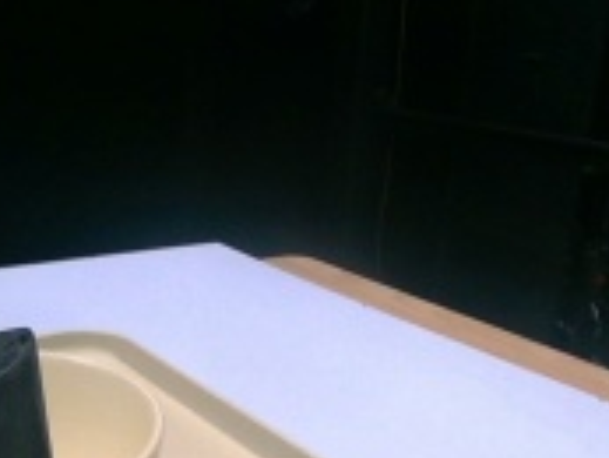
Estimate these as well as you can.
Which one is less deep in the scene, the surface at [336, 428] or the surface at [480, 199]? The surface at [336, 428].
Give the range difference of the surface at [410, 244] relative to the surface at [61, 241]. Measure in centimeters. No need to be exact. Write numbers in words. Seventy centimetres.
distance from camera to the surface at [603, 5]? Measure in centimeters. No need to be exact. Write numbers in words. One hundred fifty-two centimetres.
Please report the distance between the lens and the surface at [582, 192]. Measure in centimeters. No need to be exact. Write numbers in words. One hundred sixty-five centimetres.
